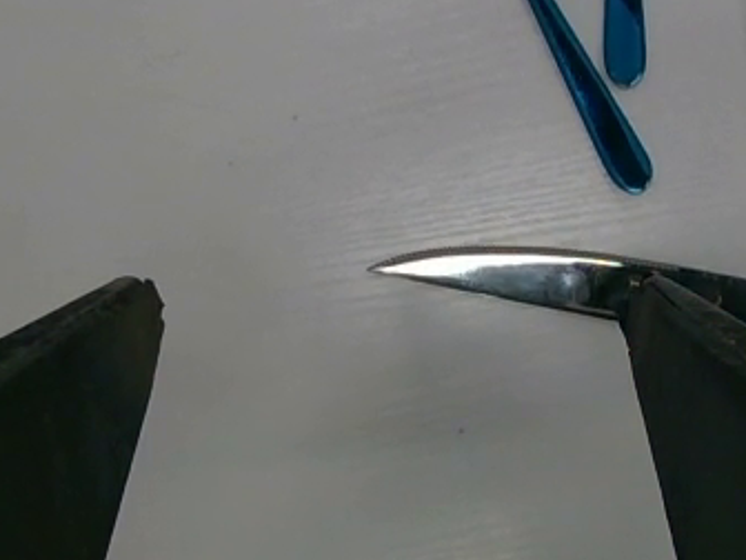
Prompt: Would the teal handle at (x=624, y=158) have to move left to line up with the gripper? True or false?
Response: true

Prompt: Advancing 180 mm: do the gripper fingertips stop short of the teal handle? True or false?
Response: false

